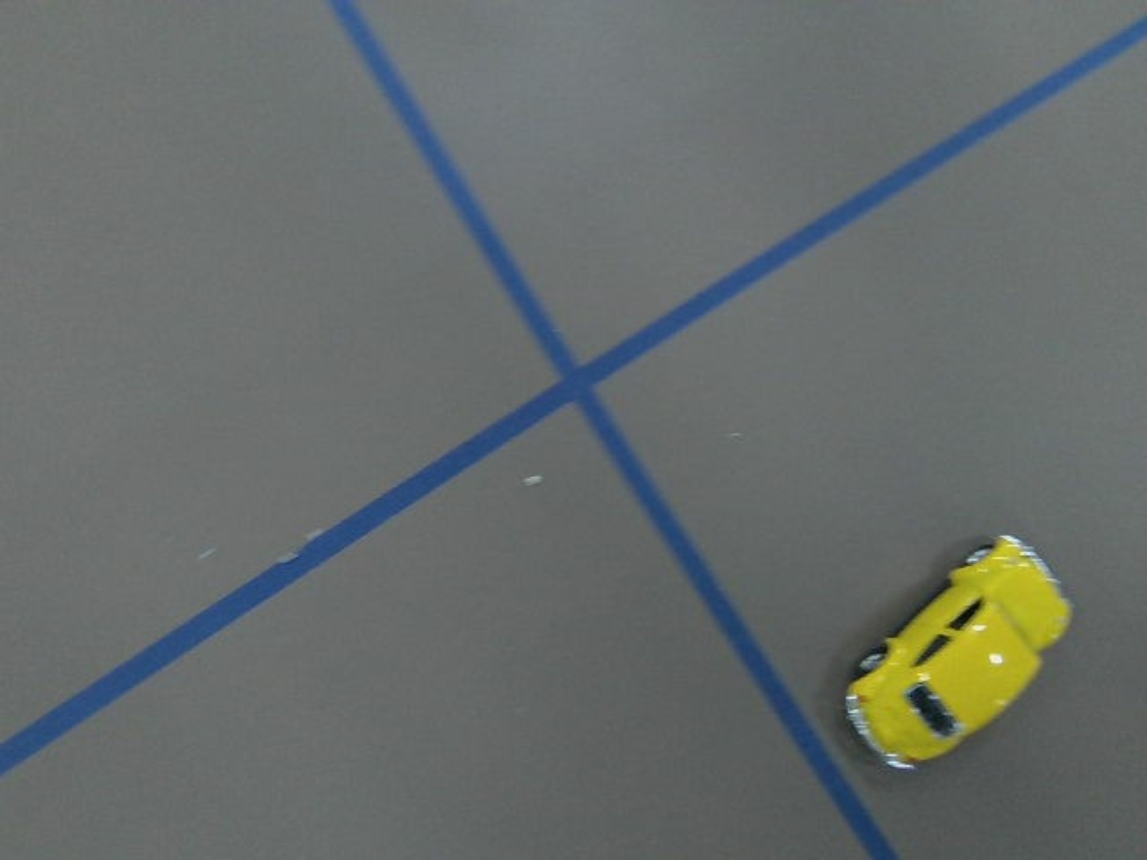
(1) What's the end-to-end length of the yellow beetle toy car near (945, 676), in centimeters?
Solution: Estimated 11.4cm.
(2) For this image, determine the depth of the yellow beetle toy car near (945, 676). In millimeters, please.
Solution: I'd estimate 361mm.
